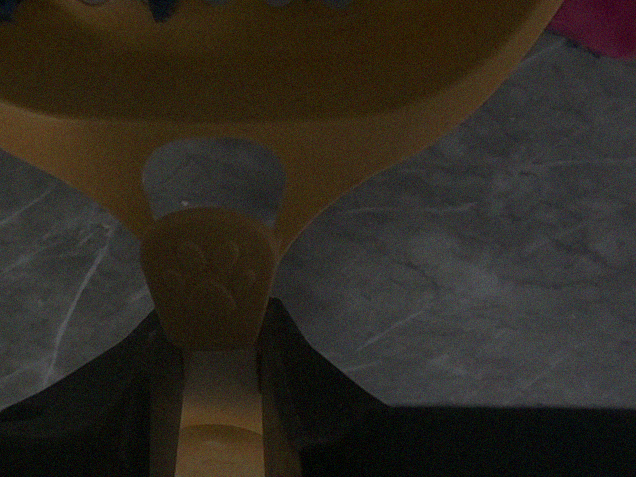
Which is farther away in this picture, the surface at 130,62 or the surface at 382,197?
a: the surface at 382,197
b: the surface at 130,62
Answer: a
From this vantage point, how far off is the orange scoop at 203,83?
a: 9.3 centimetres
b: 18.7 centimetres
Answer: a
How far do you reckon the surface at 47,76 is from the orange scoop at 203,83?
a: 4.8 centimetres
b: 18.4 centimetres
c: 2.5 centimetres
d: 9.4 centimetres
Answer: c
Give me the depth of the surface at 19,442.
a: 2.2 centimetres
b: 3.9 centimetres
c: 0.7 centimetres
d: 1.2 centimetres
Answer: b
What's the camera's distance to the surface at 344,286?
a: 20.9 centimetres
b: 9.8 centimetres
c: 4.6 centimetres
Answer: a
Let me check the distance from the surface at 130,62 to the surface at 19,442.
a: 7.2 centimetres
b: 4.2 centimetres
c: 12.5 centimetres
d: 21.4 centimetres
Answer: a
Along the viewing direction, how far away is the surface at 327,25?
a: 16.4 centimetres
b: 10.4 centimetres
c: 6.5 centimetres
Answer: b
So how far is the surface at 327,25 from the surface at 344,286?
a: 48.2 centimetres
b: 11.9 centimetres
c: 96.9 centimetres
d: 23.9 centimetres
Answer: b
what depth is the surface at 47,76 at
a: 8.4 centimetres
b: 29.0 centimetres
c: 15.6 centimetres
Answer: a
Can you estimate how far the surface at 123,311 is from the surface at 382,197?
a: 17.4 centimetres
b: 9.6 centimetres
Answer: b
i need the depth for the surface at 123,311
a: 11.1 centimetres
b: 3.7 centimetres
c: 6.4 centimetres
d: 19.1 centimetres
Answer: d
